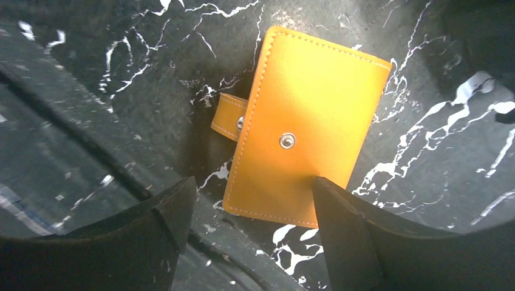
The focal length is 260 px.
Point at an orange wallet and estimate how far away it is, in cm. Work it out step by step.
Position in the image: (297, 127)
Edge pixels: (256, 218), (321, 39)
Size in the image = sqrt((321 - 256)^2 + (218 - 39)^2) = 190 px
Real size: about 10.2 cm
Depth = focal length * real size / size in the image = 260 * 10.2 / 190 = 14.0 cm
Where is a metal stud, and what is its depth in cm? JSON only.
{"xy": [286, 140], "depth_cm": 14.0}
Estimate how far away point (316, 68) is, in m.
0.128
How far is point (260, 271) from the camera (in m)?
0.208
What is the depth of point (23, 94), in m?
0.163
